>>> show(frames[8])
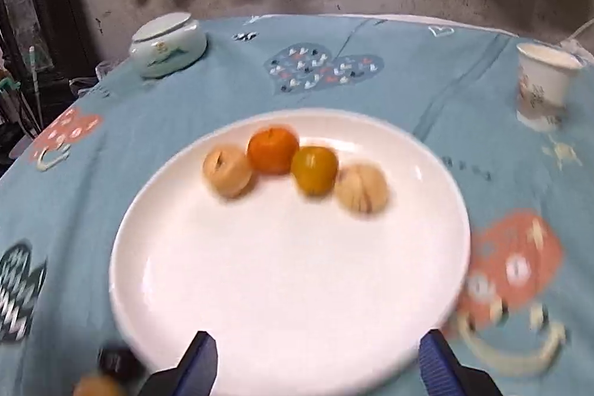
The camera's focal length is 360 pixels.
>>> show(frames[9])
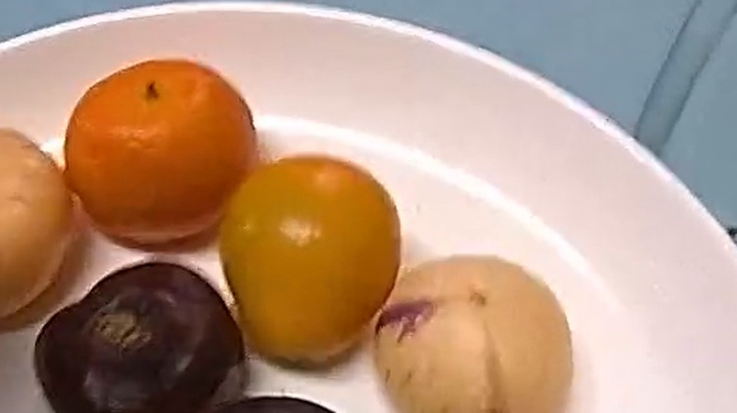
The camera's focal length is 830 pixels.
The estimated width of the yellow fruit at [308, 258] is 36 mm.
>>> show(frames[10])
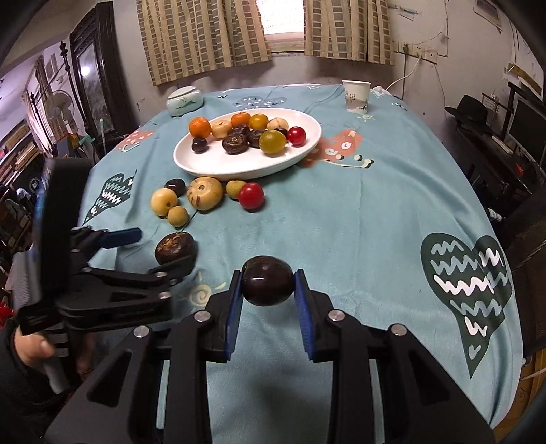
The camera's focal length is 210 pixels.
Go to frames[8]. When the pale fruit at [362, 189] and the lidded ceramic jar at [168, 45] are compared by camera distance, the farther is the lidded ceramic jar.
